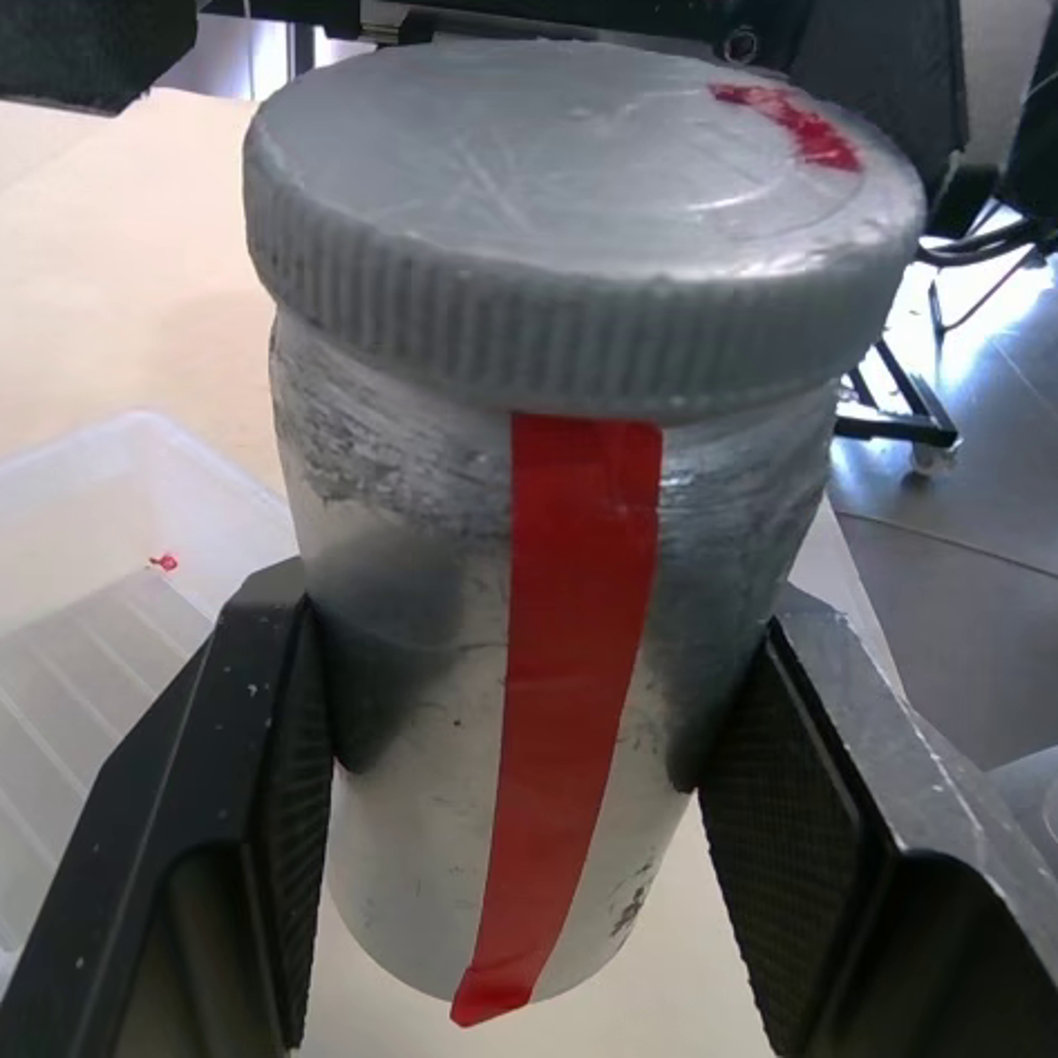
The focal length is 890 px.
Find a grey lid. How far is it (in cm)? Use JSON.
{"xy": [529, 224], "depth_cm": 5.5}
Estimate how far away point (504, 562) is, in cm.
6.0
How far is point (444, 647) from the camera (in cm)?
6.6
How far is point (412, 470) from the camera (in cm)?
6.0
